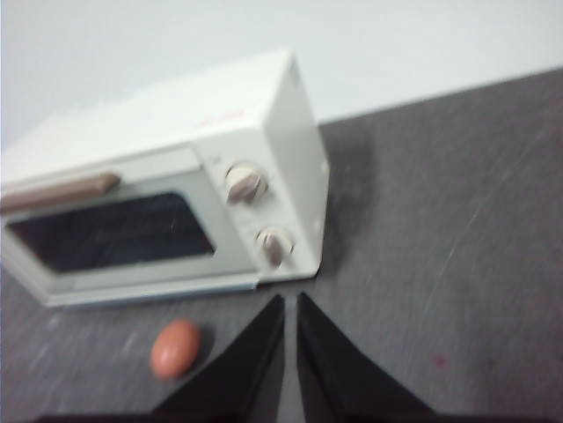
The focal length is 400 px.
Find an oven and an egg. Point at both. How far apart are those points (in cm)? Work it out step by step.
Oven: at (177, 185), depth ≈ 35.9 cm
Egg: at (177, 348), depth ≈ 37.8 cm
Difference in the image plane ≈ 15.4 cm
Depth difference = 37.8 − 35.9 = 1.9 cm
Total distance = √(difference in the image plane² + depth difference²) = √(15.4² + 1.9²) = 15.5 cm
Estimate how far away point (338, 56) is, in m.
0.688
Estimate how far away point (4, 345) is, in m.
0.504
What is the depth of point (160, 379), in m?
0.395
